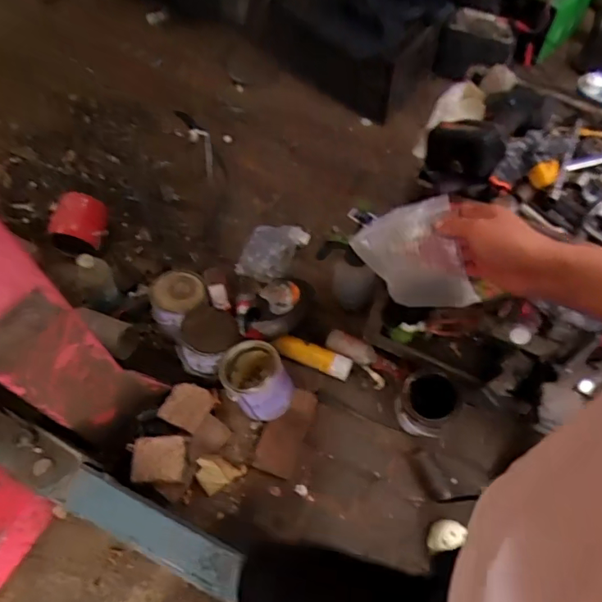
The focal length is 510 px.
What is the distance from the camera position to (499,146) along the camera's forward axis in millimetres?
824

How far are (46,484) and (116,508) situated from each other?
0.499 feet

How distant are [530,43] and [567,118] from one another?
123.1 cm

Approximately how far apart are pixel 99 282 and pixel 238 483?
24.78 inches

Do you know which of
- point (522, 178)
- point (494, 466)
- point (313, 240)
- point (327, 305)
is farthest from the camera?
point (313, 240)

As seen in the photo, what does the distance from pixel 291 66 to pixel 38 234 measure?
100.9 cm

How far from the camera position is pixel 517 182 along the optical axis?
2.885 ft

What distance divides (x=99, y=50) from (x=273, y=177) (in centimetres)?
75.6

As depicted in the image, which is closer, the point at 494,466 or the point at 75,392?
the point at 75,392

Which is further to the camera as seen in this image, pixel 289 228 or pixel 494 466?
pixel 289 228

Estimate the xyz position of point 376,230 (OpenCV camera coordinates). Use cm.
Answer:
(7.9, -7.3, 53.5)

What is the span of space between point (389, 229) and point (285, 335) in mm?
869

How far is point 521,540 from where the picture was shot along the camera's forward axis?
339 millimetres

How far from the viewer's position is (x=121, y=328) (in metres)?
1.38

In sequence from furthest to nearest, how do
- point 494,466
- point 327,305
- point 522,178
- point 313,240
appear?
point 313,240 → point 327,305 → point 494,466 → point 522,178

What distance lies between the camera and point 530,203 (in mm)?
885

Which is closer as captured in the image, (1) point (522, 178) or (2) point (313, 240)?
(1) point (522, 178)

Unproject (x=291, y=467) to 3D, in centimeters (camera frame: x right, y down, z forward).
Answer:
(-2.4, 42.9, 131.2)

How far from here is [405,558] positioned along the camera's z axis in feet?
4.01

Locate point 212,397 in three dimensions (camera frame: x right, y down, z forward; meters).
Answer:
(-0.229, 0.248, 1.315)

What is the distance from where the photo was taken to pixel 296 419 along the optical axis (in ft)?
4.35

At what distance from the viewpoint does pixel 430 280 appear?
558 millimetres

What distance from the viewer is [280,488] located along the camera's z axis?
4.234 feet
